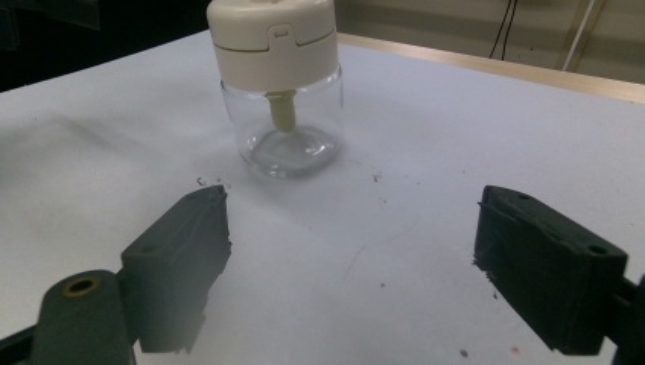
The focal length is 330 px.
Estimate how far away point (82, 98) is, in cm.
38.4
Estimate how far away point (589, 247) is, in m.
0.064
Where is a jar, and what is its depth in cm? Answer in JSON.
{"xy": [274, 34], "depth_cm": 17.7}
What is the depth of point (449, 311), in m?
0.158
